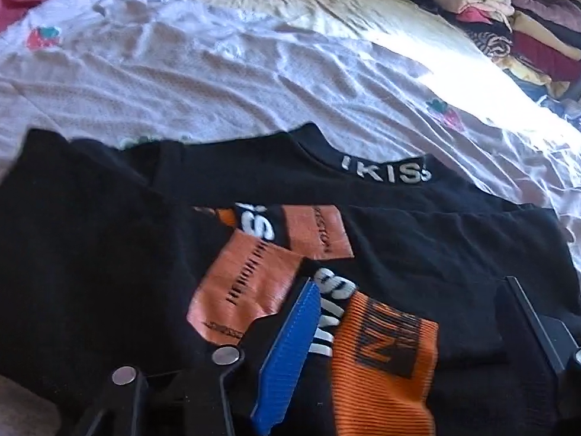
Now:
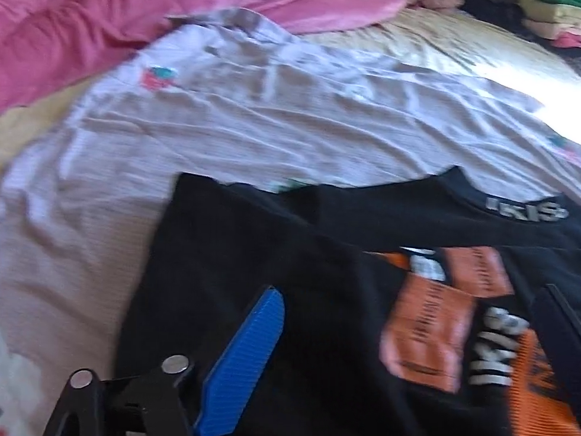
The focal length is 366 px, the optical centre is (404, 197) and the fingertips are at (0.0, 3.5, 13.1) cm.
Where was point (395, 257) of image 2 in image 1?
[226, 214]
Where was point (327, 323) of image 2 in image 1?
[140, 280]
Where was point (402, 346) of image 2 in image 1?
[212, 307]
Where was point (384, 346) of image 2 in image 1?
[194, 306]
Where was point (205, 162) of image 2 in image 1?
[64, 120]
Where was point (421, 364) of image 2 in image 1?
[229, 326]
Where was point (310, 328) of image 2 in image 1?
[120, 283]
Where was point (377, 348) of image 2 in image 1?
[186, 307]
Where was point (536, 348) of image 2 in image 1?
[371, 315]
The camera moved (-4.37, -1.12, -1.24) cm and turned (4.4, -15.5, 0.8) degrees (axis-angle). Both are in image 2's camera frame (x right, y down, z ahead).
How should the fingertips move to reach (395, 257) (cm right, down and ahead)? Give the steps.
Match in image 1: (226, 214)
Lens distortion: too large to triangulate
Depth by eye ≈ 22.8 cm
Right of the camera = (x − centre x) × depth / focal length = (395 − 404) × 22.8 / 366 = -0.6 cm
Down from the camera = (y − centre y) × depth / focal length = (257 − 197) × 22.8 / 366 = 3.7 cm
Offset = (right, down, depth) − fingertips = (-0.6, 3.7, 22.8) − (0.0, 3.5, 13.1) = (-0.6, 0.2, 9.7) cm
Between the fingers? no
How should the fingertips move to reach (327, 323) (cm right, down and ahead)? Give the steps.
Match in image 1: (140, 280)
Lens distortion: too large to triangulate
Depth by eye ≈ 17.2 cm
Right of the camera ≈ -3.9 cm
Down from the camera ≈ 6.3 cm
Offset = (right, down, depth) − fingertips = (-3.9, 6.3, 17.2) − (0.0, 3.5, 13.1) = (-3.9, 2.8, 4.1) cm
Between the fingers? no
